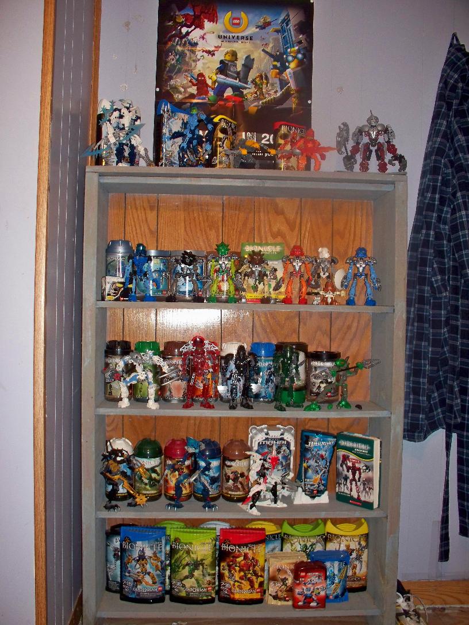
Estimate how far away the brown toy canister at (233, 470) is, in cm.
190.3
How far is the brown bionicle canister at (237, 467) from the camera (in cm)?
190.3
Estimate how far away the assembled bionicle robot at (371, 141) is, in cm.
182.0
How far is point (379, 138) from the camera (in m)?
1.77
